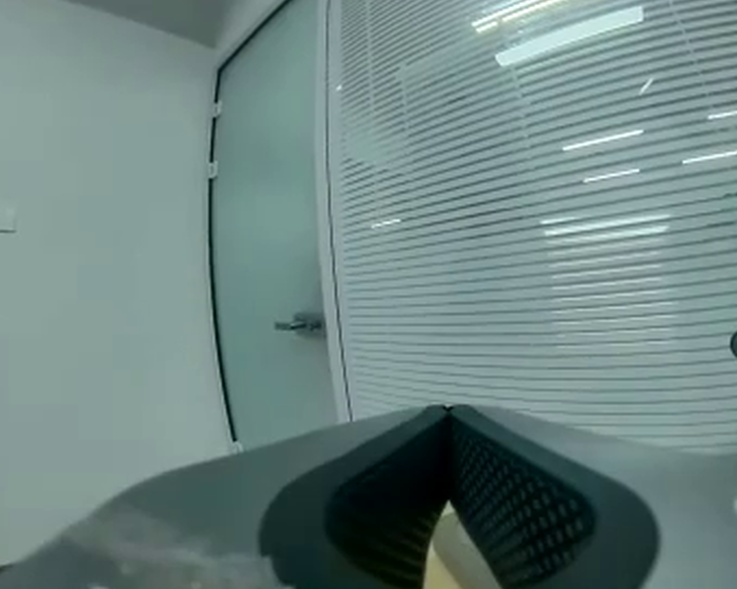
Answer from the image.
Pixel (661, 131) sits 36.5 centimetres from the camera.
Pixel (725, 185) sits 31.2 centimetres from the camera.
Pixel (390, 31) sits 71.7 centimetres from the camera.
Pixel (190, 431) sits 147.3 centimetres from the camera.
